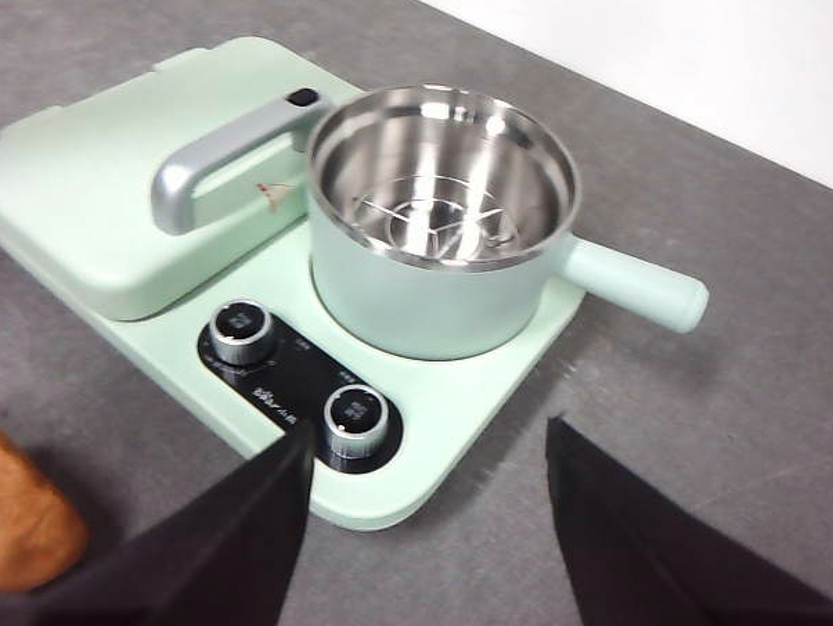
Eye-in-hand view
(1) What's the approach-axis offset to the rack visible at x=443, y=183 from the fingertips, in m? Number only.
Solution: 0.301
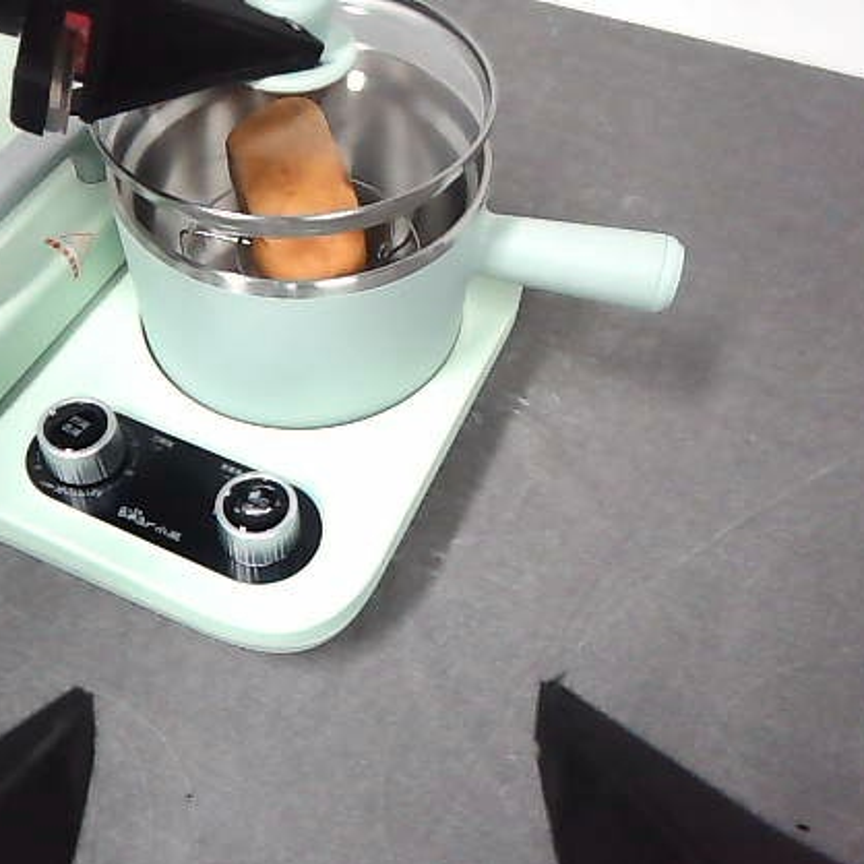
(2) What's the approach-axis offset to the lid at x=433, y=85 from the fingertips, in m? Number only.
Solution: 0.323
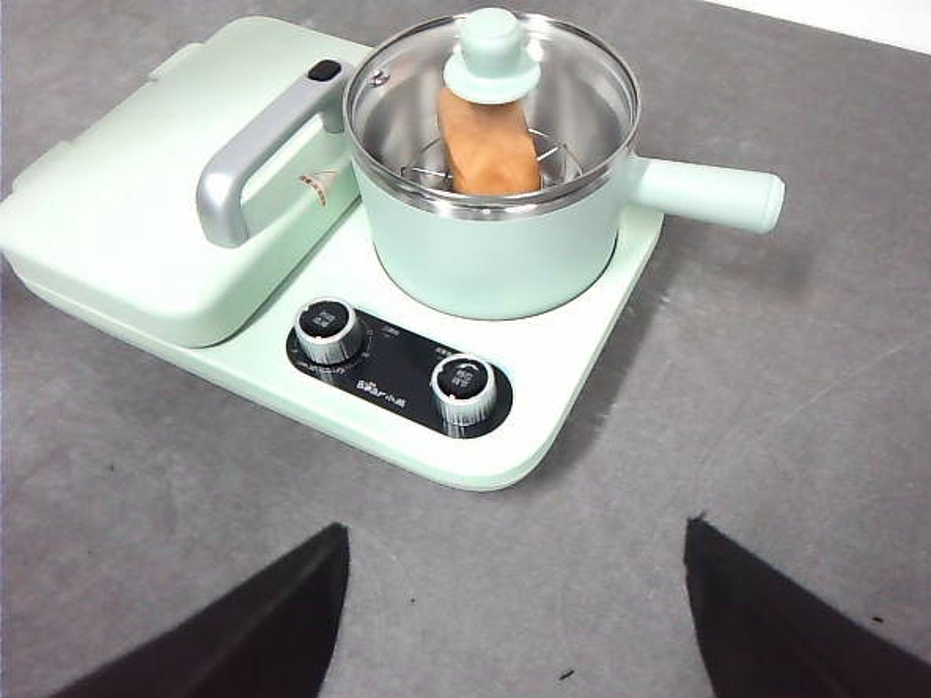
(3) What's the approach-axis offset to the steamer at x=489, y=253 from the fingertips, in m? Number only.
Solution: 0.253
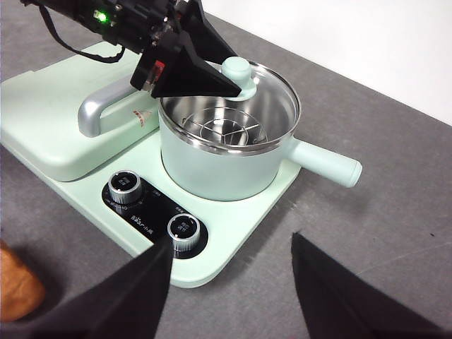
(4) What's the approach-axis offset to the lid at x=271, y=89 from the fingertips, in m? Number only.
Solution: 0.281
